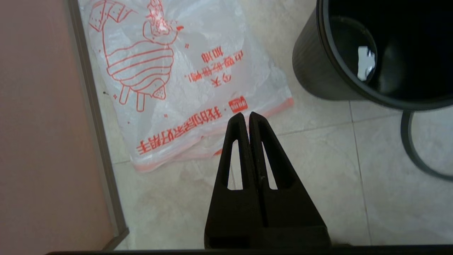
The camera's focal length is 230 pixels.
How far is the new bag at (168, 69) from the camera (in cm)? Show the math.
True size ~ 33.5 cm
Edges: (106, 93), (254, 37)
Size in the image = sqrt((254 - 106)**2 + (93 - 37)**2) = 158 px
Depth = focal length * true size / size in the image = 230 * 33.5 / 158 = 48.8 cm
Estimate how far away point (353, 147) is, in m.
0.547
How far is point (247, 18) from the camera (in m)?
0.530
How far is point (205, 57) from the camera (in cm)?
50.6
